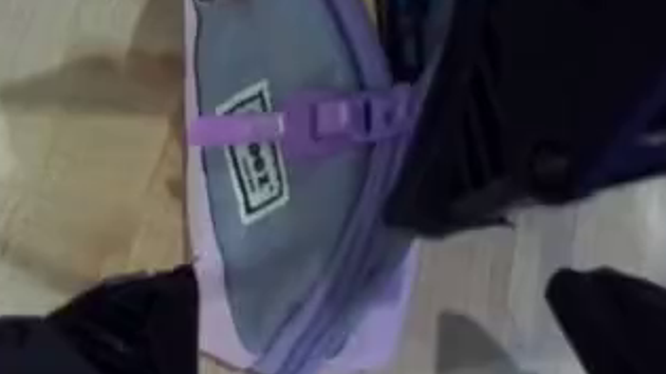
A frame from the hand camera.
**Estimate the camera's range to point x=605, y=155.
A: 23.7 cm B: 11.2 cm**
B

**If you measured straight from the bag at x=303, y=159 to the small white label at x=256, y=172 with a ruler, what would you get?
A: 3.2 cm B: 2.0 cm**
B

**how far away is point x=246, y=106 from the camera in this shot
A: 7.2 cm B: 12.9 cm C: 23.1 cm D: 41.6 cm**
C

**Check the photo: how much farther is point x=394, y=366 than the bag at x=303, y=159?
A: 20.0 cm B: 11.1 cm C: 6.2 cm D: 3.4 cm**
C

**Which is closest to the camera between point x=413, y=51 and the small white label at x=256, y=172?
A: the small white label at x=256, y=172 B: point x=413, y=51**
A

**What's the camera depth reading for point x=301, y=121?
A: 54.2 cm B: 20.3 cm C: 33.2 cm D: 12.4 cm**
B

